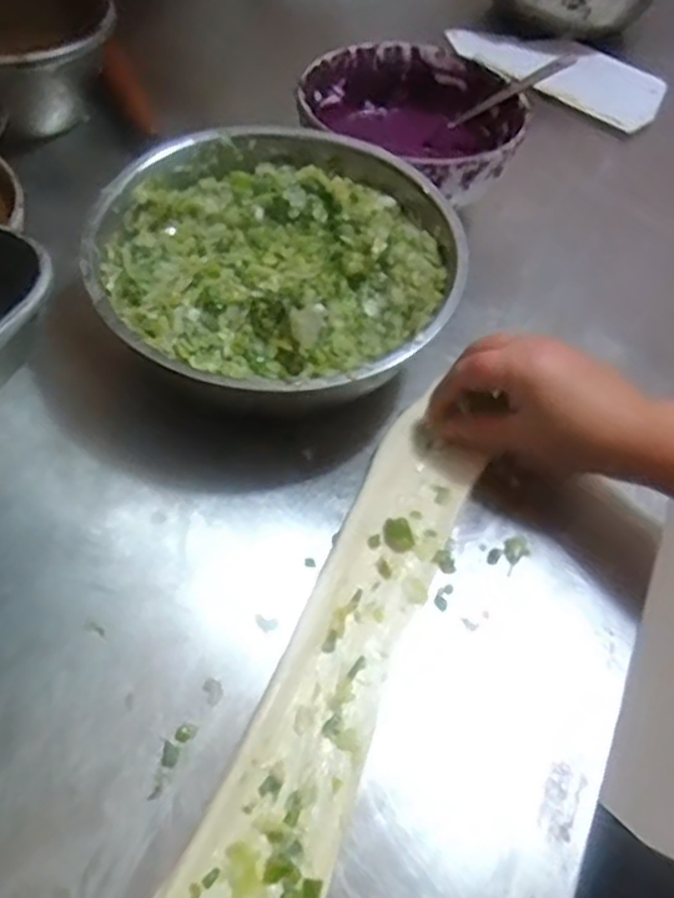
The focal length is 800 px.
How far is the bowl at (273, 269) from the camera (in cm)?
53.5
